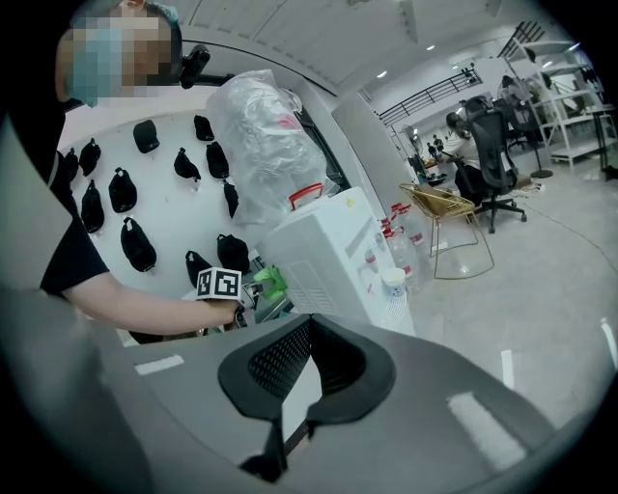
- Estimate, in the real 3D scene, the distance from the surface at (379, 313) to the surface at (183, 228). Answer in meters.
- Straight line: 0.921 m.
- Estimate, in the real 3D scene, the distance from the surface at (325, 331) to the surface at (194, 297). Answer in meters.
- Straight line: 0.790 m.
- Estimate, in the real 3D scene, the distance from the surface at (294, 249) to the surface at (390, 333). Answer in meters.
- Straight line: 0.275 m.
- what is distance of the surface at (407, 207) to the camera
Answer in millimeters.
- Roughly 1126 mm.
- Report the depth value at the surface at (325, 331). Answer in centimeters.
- Maybe 8.5 cm.
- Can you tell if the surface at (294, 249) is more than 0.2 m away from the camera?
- Yes
